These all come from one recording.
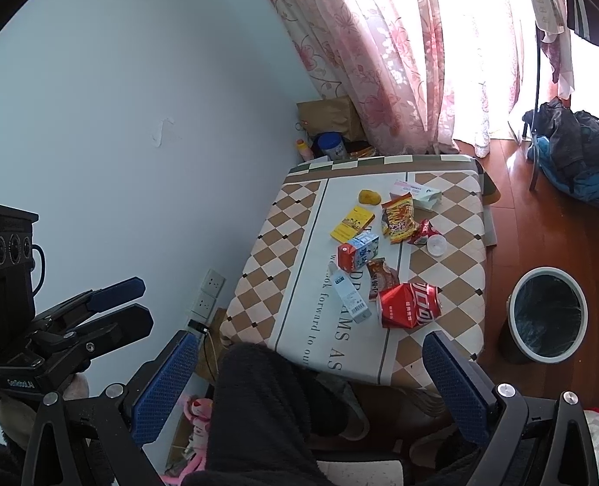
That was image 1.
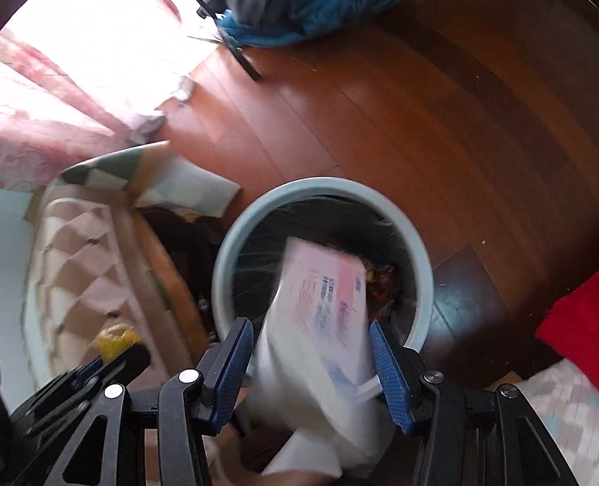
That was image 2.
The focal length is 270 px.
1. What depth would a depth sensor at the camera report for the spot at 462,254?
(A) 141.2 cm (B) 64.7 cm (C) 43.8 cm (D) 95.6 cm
(C) 43.8 cm
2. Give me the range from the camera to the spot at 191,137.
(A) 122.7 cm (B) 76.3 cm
(B) 76.3 cm
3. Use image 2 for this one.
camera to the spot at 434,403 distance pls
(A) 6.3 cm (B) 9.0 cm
(A) 6.3 cm
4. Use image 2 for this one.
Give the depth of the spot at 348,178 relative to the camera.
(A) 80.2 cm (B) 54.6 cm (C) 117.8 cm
(B) 54.6 cm
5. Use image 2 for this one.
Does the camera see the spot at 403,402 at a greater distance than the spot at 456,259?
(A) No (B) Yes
(A) No
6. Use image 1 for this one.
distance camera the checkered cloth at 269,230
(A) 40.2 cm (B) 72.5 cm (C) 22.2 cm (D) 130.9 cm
(B) 72.5 cm
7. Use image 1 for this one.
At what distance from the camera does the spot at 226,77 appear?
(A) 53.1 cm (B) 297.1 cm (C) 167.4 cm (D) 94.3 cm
(D) 94.3 cm
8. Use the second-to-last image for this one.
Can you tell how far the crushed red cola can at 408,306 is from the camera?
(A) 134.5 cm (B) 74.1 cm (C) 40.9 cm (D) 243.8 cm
(C) 40.9 cm
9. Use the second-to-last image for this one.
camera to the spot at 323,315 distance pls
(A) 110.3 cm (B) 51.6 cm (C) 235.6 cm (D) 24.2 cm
(B) 51.6 cm
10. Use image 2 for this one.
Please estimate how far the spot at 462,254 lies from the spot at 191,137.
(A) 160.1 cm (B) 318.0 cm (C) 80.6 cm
(C) 80.6 cm
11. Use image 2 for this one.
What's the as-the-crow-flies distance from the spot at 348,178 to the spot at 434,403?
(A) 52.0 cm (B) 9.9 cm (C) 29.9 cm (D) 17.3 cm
(A) 52.0 cm
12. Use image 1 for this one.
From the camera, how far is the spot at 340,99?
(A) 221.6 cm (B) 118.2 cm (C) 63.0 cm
(B) 118.2 cm
